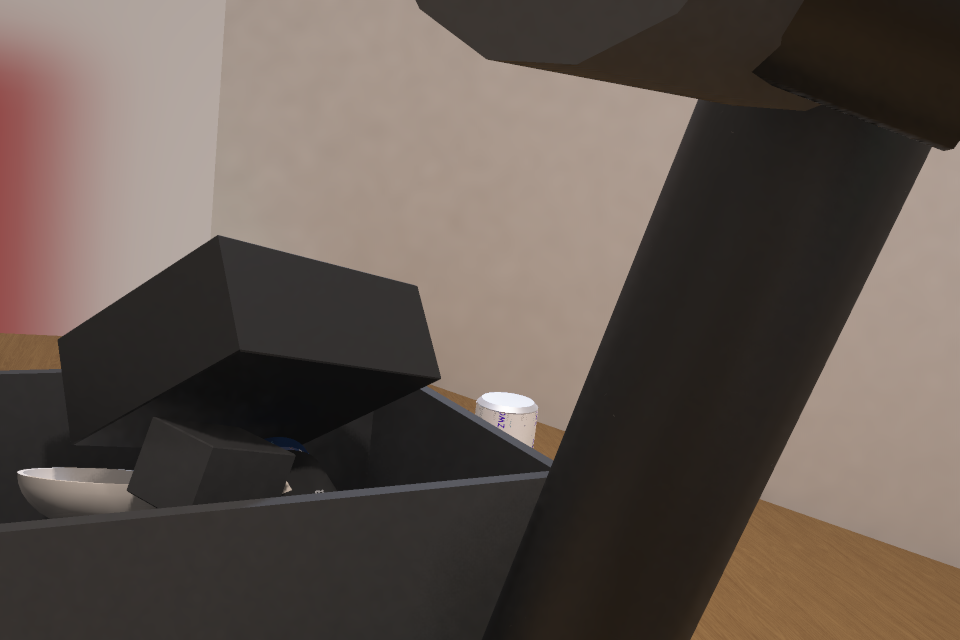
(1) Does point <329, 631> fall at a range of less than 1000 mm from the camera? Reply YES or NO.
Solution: YES.
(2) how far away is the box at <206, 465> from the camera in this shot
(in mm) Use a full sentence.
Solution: The range from the camera to the box at <206, 465> is 546 mm.
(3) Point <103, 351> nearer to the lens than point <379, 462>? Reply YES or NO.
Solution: YES.
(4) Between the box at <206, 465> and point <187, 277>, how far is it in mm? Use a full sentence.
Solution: The box at <206, 465> lies at a distance from point <187, 277> of about 101 mm.
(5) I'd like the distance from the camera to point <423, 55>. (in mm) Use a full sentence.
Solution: Point <423, 55> lies at roughly 4756 mm from the camera.
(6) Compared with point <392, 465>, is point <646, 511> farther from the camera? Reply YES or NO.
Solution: NO.
